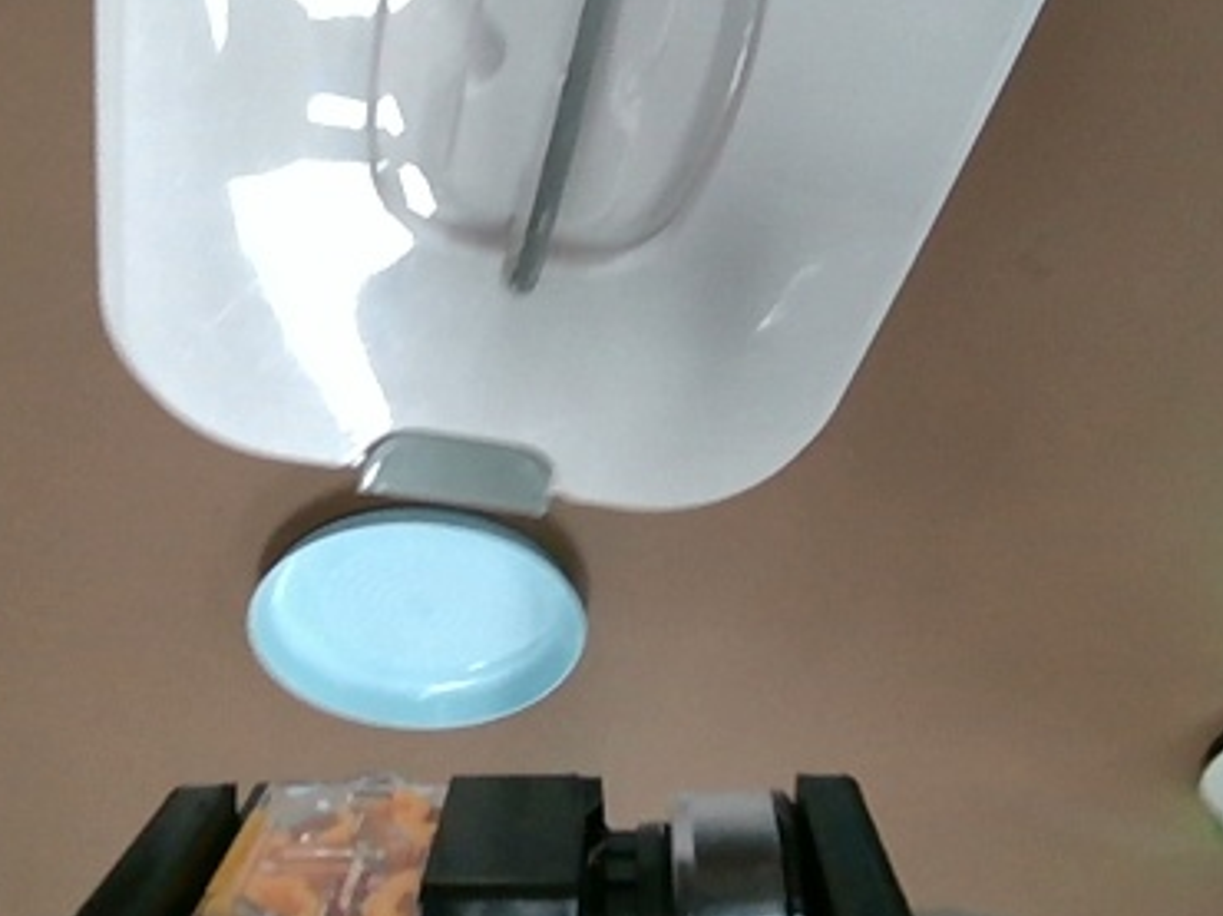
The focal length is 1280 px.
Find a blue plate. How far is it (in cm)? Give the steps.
Position in the image: (401, 620)
Edges: (249, 620), (583, 620)
Span in the image = 583 - 249 = 334 px
True span: about 18.9 cm
Depth = focal length * true span / span in the image = 1280 * 18.9 / 334 = 72.4 cm
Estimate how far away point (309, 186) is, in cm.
36.2
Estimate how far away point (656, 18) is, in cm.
33.1
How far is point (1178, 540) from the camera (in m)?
0.727
